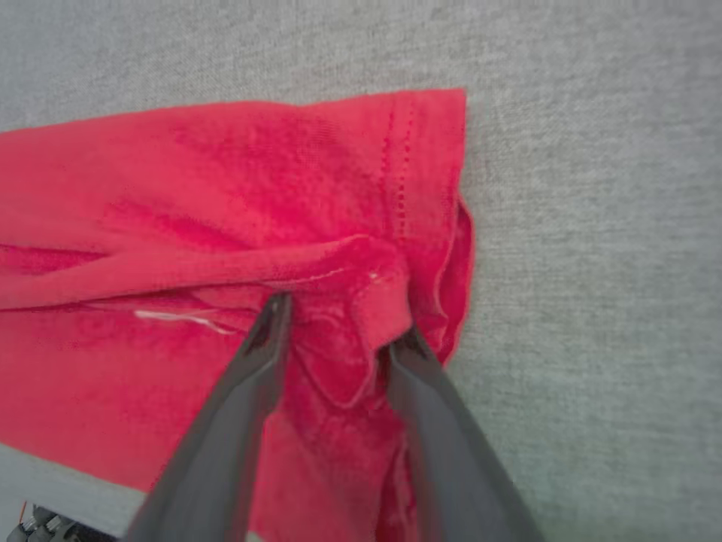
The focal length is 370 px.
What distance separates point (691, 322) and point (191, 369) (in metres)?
0.138

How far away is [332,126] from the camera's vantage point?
101 mm

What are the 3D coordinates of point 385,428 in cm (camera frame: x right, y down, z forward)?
(0.7, 4.4, 10.5)

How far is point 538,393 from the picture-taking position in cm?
9.3

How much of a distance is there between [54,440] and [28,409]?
0.071 feet

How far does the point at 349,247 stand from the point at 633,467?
82 mm

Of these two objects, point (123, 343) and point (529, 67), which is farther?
point (123, 343)

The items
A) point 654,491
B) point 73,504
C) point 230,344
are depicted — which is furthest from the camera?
point 73,504

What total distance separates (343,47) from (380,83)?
17 millimetres

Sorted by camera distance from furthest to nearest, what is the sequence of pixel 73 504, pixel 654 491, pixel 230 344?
pixel 73 504
pixel 230 344
pixel 654 491

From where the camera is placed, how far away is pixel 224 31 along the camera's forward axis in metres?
0.120

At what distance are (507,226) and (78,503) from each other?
0.199 metres

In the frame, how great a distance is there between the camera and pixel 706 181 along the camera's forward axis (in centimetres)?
8.5

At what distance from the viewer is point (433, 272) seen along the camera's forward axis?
0.325 ft

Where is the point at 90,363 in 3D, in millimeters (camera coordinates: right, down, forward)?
(-109, 38, 138)

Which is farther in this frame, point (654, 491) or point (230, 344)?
point (230, 344)

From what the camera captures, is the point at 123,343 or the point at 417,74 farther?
the point at 123,343

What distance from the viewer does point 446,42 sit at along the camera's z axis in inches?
3.98

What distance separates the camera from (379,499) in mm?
104

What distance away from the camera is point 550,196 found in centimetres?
9.3

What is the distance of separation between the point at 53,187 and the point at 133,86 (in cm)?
5.2

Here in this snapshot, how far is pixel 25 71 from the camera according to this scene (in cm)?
14.9

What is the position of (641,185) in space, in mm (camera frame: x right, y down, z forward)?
(63, -19, 88)
